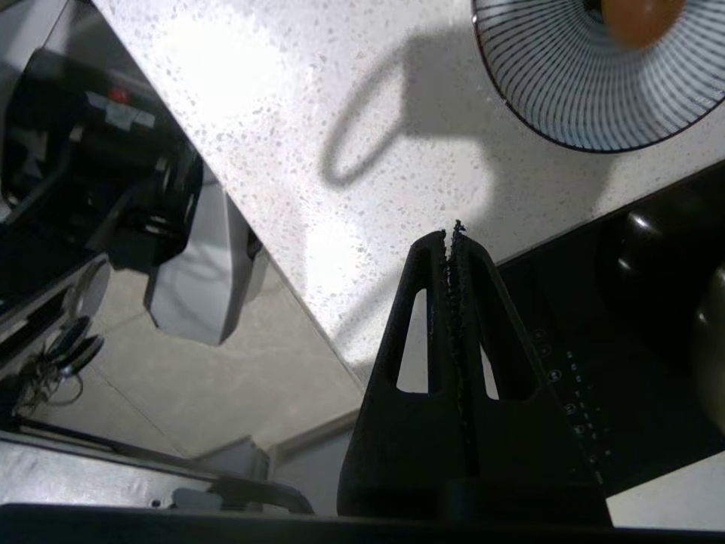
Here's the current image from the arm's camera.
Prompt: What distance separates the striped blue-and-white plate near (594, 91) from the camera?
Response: Approx. 0.289 metres.

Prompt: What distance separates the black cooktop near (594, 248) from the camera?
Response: Approx. 0.347 metres.

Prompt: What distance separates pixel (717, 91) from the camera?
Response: Approx. 0.273 metres.

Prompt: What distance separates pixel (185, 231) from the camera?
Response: Approx. 1.001 metres.

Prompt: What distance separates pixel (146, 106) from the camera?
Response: Approx. 0.892 metres.

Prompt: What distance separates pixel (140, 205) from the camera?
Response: Approx. 0.982 metres.

